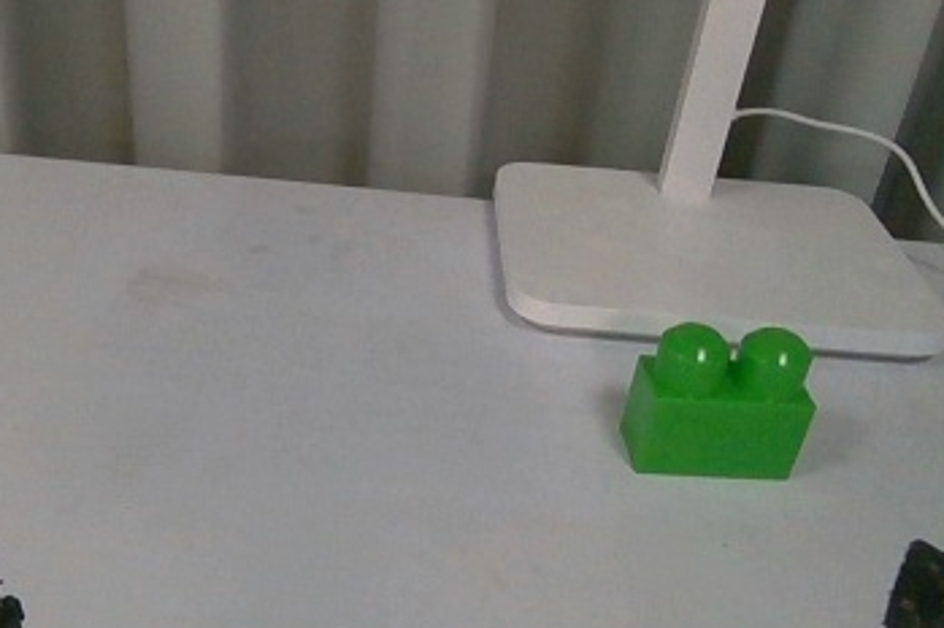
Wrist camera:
| the block at pixel (707, 412) aperture needed | 0.073 metres |
| depth at the block at pixel (707, 412) | 0.435 metres |
